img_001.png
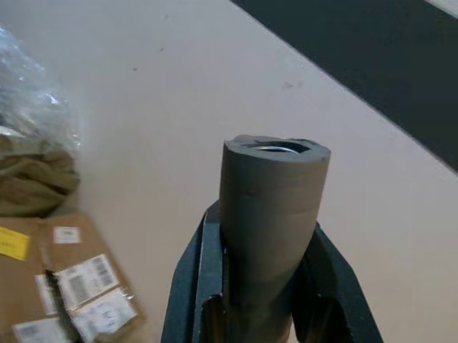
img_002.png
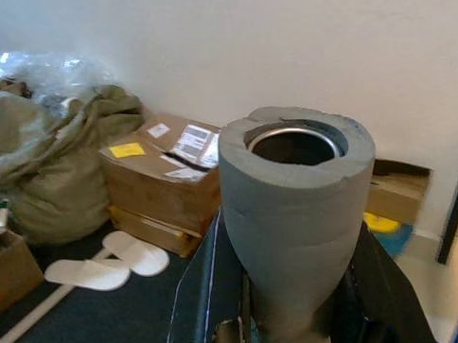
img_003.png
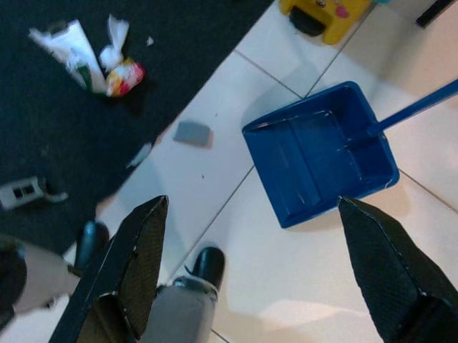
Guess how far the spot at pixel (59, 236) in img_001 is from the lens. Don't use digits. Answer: seventy-six centimetres
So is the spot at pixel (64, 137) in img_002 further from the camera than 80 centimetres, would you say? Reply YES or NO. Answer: YES
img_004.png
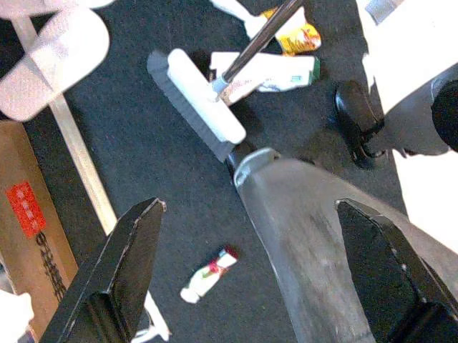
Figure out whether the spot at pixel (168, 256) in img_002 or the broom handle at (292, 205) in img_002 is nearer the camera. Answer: the broom handle at (292, 205) in img_002
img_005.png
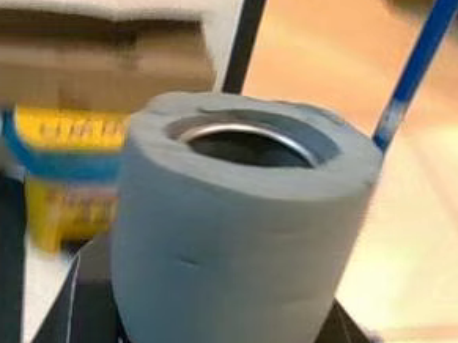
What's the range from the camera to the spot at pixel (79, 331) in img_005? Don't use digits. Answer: seven centimetres
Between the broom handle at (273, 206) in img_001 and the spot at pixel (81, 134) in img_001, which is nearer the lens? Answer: the broom handle at (273, 206) in img_001
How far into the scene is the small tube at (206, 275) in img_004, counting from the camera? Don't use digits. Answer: sixty-four centimetres
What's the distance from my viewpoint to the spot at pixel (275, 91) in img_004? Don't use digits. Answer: fifty-nine centimetres
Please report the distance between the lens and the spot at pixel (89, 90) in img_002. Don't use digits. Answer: one hundred twenty-nine centimetres
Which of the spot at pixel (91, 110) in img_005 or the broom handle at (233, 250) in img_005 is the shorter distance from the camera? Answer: the broom handle at (233, 250) in img_005
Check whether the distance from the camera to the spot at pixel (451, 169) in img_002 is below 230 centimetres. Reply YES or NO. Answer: YES
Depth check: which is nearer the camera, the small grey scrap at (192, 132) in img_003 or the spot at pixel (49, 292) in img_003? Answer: the spot at pixel (49, 292) in img_003
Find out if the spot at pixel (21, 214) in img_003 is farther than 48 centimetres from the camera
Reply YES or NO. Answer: YES
